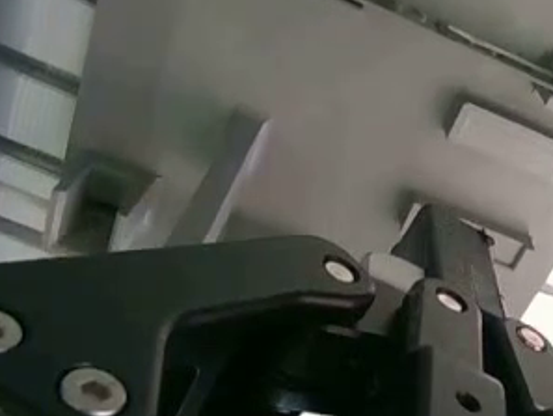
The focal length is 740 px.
Guess how far point (162, 275) is from the lens. Report lengths in cm. Tell me briefly. Point (162, 275) sits 9.9 cm from the camera.
In this picture, how far from the camera is point (49, 221) in cm? Tell me briefly. From the viewpoint of this photo, point (49, 221) is 30.4 cm away.
Guess how far point (54, 312) is from the lens. Report lengths in cm. Tell me briefly. The camera sees point (54, 312) at a depth of 8.6 cm.
Now find how far point (21, 112) is from point (49, 221). Report lengths in cm. Tell me briefly. The Euclidean distance from point (49, 221) to point (21, 112) measures 5.8 cm.
